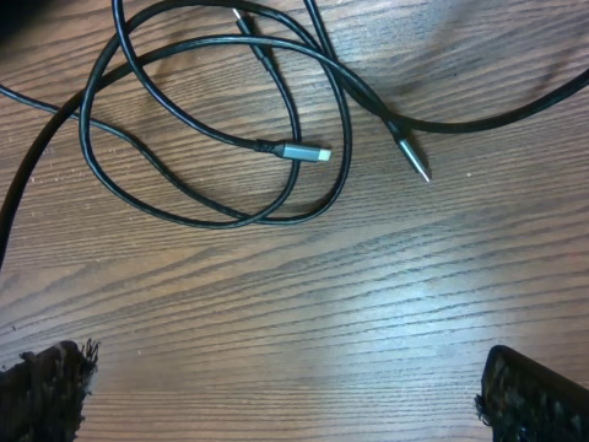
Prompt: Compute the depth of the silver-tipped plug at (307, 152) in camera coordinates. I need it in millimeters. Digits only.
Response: 224

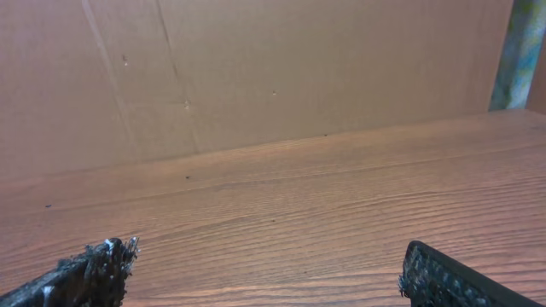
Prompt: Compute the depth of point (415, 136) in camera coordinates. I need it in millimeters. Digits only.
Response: 558

